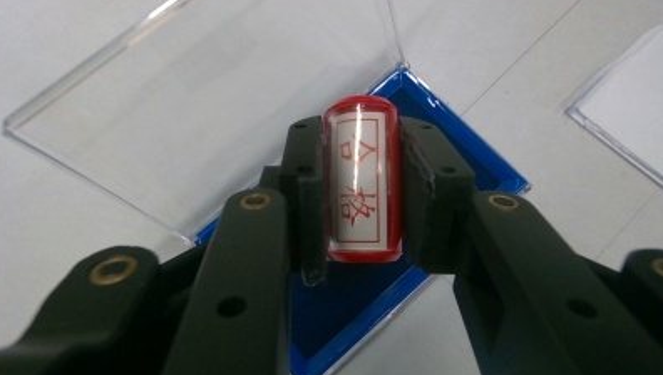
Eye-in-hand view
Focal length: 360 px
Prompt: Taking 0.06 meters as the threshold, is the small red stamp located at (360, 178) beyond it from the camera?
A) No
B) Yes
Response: B

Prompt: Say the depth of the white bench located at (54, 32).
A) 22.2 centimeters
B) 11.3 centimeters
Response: A

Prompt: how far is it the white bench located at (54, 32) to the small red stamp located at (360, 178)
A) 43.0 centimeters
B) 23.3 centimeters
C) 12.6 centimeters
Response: B

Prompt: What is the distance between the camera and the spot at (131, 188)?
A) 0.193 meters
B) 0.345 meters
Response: A

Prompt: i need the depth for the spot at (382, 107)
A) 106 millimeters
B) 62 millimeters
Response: A

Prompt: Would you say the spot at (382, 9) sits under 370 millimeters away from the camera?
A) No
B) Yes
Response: B

